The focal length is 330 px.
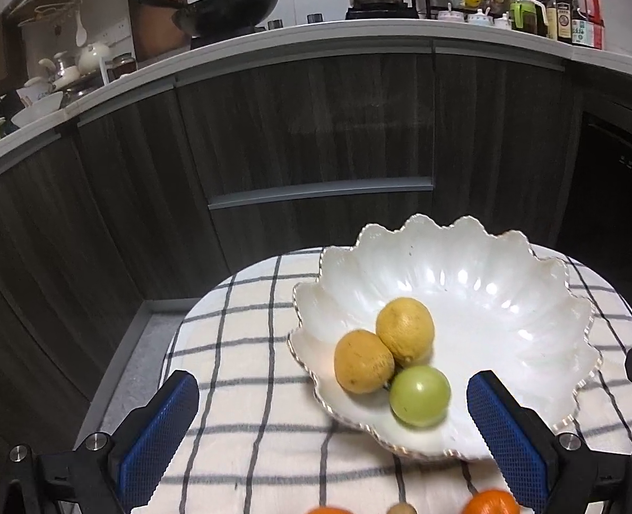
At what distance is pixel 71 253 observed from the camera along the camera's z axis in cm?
74.0

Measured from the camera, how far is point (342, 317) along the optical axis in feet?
1.08

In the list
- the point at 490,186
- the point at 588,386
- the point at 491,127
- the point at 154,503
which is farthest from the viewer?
the point at 490,186

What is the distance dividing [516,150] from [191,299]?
1089 millimetres

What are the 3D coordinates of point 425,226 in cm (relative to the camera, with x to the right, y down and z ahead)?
(13.1, -3.8, 37.4)

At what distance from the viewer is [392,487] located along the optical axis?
0.20 meters

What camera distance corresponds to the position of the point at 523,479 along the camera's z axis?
56mm

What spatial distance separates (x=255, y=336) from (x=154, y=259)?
77.1cm

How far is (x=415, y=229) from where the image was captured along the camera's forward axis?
37.6 cm

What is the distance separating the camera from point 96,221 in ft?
2.78

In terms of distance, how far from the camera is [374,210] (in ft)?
2.69

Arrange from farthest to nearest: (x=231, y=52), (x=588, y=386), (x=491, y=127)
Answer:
(x=491, y=127)
(x=231, y=52)
(x=588, y=386)

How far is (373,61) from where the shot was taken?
0.61m

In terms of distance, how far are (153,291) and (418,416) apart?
106.3cm

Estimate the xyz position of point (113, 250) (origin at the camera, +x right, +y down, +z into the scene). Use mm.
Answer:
(-668, -31, 931)

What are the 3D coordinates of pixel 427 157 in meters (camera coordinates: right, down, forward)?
(0.265, -0.242, 0.731)

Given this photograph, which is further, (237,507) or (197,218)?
(197,218)

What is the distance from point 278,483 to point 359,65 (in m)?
0.73

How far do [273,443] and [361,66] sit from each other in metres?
0.70

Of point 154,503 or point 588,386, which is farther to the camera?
point 588,386

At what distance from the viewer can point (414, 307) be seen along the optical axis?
274 millimetres

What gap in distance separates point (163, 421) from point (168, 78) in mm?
797
